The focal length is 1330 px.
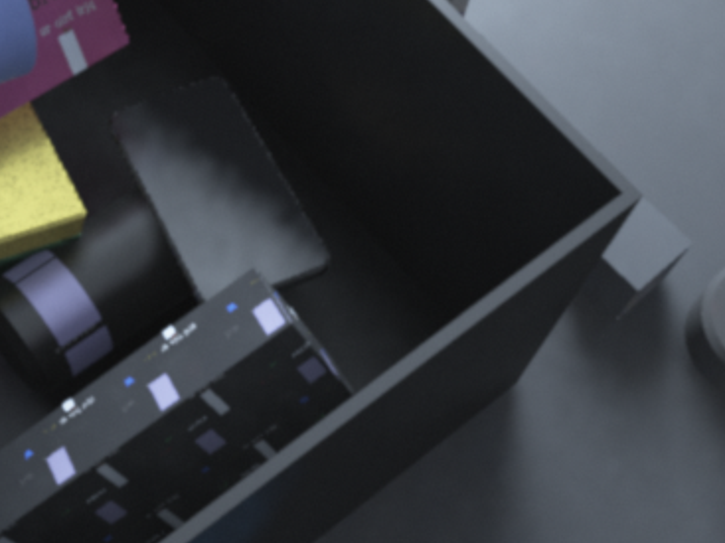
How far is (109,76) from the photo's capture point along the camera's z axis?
814 millimetres

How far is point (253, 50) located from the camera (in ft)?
2.529

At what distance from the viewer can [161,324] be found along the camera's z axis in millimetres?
748

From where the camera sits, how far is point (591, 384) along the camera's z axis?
77.0 centimetres

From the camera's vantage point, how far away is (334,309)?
30.16 inches

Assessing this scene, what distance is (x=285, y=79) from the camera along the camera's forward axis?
76.0cm
